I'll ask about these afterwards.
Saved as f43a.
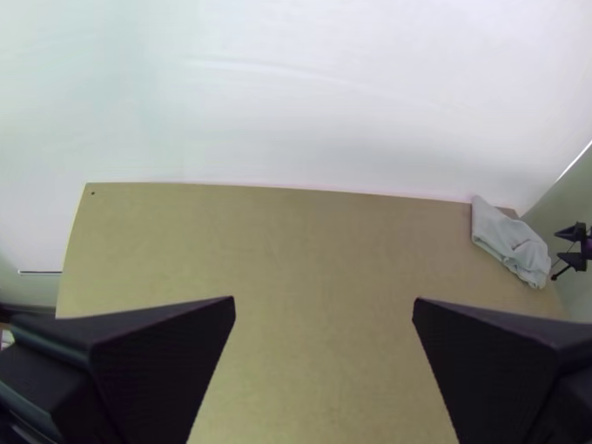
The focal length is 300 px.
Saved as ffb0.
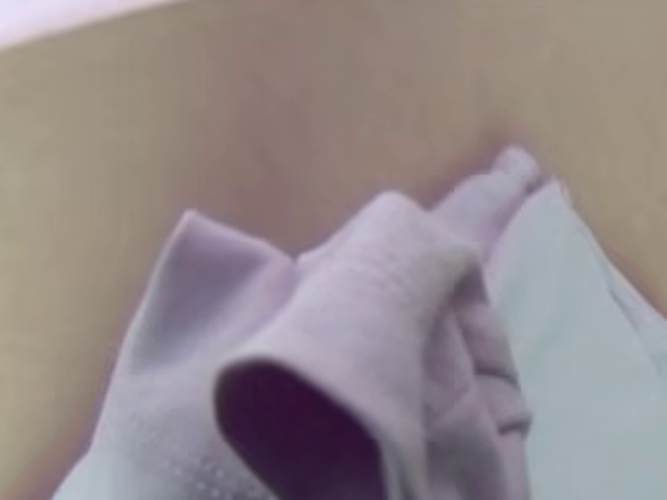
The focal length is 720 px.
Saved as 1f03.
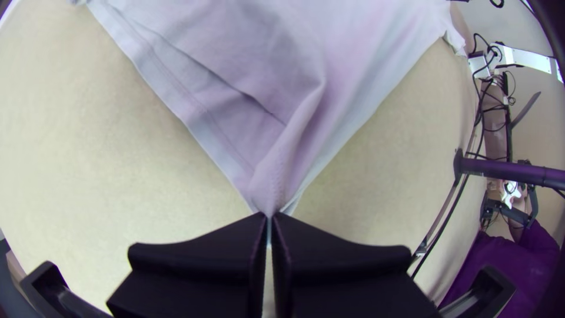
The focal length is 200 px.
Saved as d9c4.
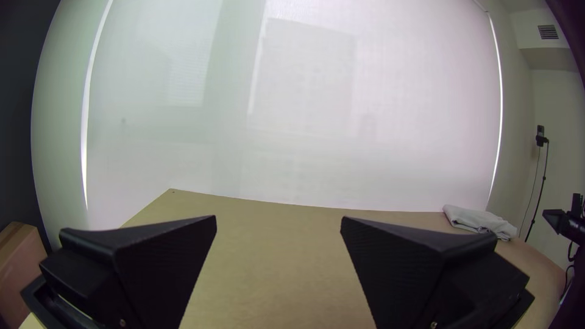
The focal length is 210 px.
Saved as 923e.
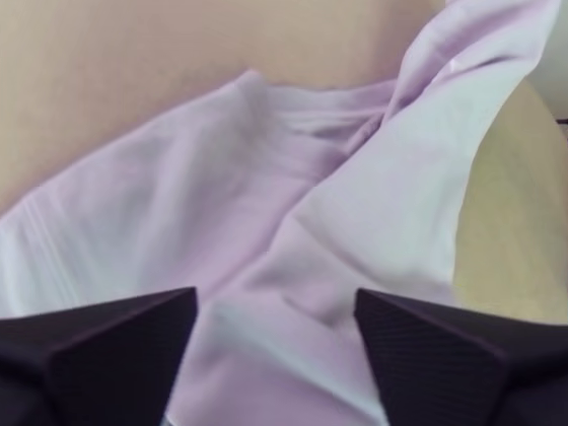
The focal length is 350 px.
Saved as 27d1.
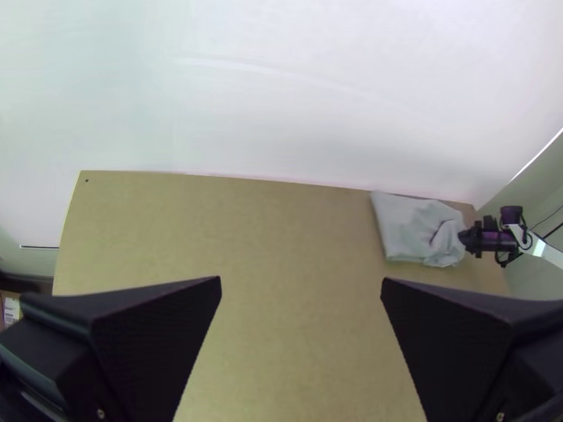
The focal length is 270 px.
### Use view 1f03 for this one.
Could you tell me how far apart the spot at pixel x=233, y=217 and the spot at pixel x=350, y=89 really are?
139 mm

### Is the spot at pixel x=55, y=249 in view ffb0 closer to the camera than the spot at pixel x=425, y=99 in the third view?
no

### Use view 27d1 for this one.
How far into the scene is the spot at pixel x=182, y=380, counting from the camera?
71 mm

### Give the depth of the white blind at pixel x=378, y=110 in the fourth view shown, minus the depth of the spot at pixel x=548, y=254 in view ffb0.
206 mm

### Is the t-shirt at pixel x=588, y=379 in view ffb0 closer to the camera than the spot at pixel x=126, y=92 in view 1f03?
no

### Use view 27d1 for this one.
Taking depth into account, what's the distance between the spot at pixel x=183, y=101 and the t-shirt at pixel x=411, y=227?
602 mm

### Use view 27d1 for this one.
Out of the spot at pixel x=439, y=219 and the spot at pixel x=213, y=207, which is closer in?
the spot at pixel x=213, y=207

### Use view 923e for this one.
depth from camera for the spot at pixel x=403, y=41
308 mm

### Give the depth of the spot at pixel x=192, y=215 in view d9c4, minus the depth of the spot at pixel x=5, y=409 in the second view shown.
150 mm

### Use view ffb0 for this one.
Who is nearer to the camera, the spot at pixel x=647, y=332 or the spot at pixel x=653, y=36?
the spot at pixel x=647, y=332

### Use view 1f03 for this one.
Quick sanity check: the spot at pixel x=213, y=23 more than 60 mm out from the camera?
yes

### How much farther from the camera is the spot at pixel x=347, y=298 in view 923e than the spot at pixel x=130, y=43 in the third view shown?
75 mm

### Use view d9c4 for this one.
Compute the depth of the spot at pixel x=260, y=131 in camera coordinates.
548 mm

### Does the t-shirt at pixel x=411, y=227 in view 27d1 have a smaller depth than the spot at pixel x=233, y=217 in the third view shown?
no

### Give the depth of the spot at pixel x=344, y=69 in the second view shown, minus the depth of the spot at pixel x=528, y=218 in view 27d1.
-821 mm

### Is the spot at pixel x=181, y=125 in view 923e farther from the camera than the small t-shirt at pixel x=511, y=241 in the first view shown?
no

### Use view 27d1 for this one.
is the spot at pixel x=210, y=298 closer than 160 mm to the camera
yes

